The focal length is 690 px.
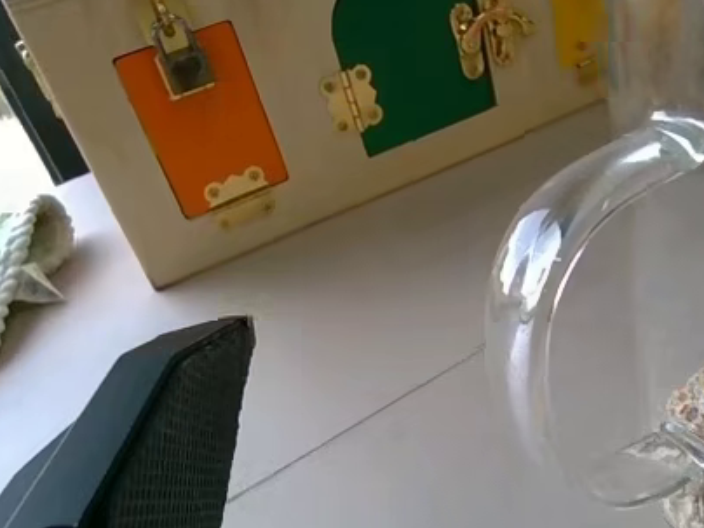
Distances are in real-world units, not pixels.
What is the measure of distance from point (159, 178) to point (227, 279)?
0.050 m

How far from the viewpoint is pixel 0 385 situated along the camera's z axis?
0.279 m

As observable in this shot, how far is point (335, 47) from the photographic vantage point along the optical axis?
29.3 centimetres

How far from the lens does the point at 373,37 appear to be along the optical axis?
0.975 ft

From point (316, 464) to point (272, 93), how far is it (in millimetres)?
164

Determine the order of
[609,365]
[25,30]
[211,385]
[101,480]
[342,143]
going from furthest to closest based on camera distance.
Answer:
[342,143] > [25,30] > [609,365] > [211,385] > [101,480]

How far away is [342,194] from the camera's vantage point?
0.319m

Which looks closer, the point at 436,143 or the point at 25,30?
the point at 25,30

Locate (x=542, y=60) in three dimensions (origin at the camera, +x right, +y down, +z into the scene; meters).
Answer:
(0.092, -0.098, 0.329)

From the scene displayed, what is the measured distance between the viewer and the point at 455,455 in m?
0.177

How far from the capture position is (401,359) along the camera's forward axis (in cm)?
21.8

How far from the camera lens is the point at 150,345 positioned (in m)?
0.084

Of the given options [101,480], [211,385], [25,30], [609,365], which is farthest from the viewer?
[25,30]

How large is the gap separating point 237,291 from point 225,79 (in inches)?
3.36

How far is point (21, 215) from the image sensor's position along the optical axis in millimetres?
352

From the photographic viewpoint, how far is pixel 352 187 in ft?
1.046

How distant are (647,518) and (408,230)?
0.169m

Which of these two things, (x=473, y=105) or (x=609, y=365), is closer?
(x=609, y=365)

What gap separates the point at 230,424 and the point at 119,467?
3.0 centimetres

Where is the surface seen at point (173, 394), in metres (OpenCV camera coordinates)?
(-0.019, 0.014, 0.075)

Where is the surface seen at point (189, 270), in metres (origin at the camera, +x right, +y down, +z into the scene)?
(-0.071, 0.003, 0.311)

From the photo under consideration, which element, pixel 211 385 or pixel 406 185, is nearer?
pixel 211 385

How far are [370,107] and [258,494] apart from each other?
7.13 inches
